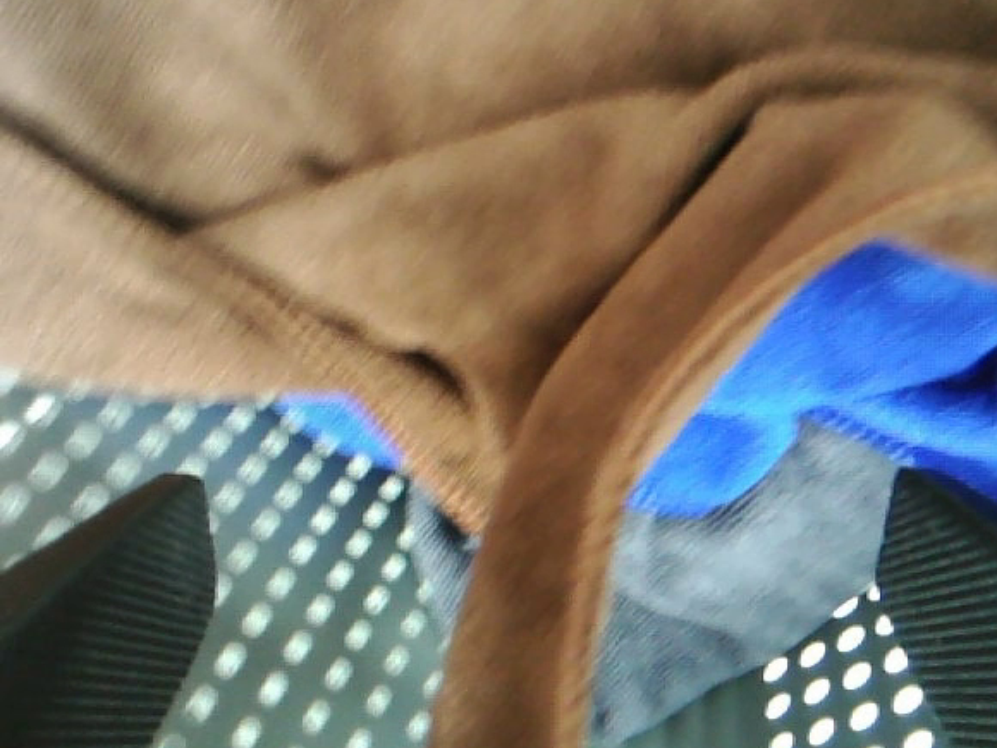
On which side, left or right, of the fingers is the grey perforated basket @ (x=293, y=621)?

Confirmed: left.

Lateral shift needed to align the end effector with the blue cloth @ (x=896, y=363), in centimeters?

6.5 cm to the right to line up with the blue cloth @ (x=896, y=363).

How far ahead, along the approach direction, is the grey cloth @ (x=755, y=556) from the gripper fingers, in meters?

About 0.059 m.

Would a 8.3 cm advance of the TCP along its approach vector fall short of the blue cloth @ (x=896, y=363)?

no

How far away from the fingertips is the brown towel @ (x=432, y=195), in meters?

It measures 0.077 m.

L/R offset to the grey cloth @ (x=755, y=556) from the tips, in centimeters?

That's 4.8 cm to the right.

